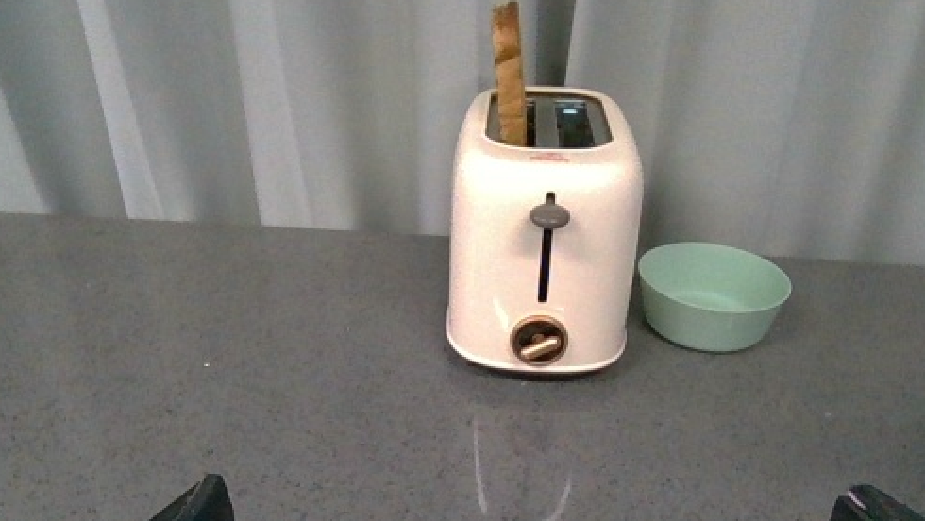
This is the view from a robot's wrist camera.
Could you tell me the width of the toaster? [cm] 12.3
